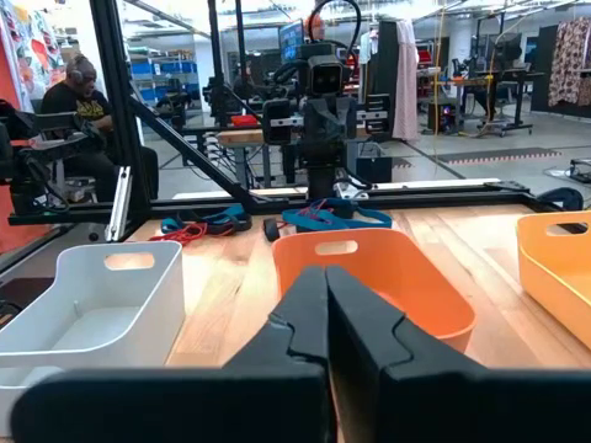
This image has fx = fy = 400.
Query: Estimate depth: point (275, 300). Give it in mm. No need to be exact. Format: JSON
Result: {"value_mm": 467}
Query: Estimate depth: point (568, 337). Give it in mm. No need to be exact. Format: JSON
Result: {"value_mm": 377}
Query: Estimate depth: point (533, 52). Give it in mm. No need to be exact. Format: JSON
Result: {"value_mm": 4778}
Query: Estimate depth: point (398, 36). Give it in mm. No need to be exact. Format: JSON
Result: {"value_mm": 4615}
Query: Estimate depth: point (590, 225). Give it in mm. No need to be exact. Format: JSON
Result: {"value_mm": 460}
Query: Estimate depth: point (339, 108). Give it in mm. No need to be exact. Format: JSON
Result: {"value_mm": 564}
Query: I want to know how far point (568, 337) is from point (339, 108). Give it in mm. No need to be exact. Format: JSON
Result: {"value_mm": 377}
